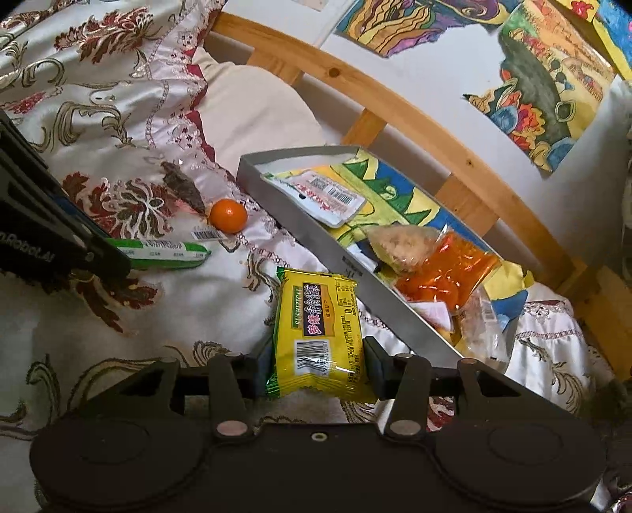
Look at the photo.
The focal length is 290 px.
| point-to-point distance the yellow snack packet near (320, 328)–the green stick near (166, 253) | 11.3 cm |
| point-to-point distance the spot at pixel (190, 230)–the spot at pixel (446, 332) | 23.5 cm |
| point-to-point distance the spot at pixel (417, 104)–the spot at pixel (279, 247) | 42.6 cm |
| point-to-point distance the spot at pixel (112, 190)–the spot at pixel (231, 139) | 21.6 cm |
